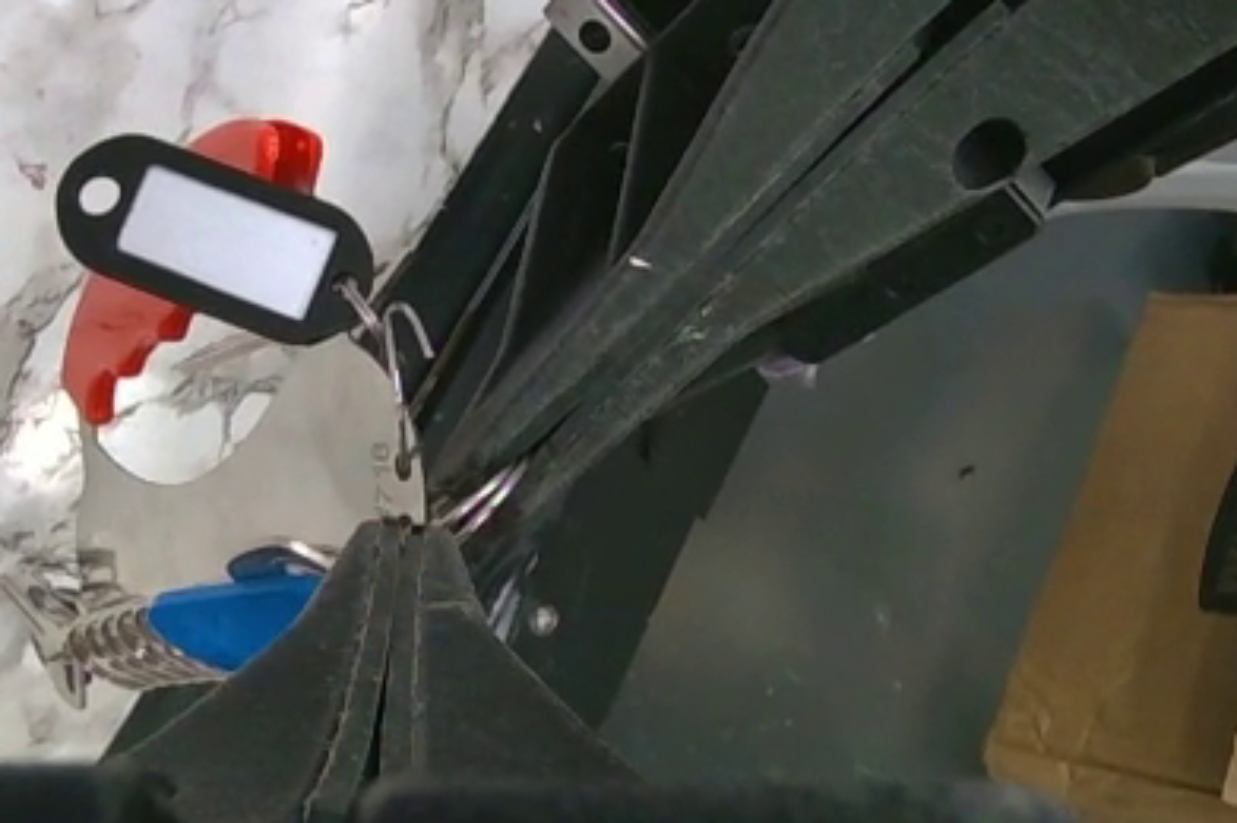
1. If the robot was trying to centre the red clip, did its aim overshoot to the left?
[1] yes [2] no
2
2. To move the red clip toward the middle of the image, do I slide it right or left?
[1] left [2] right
2
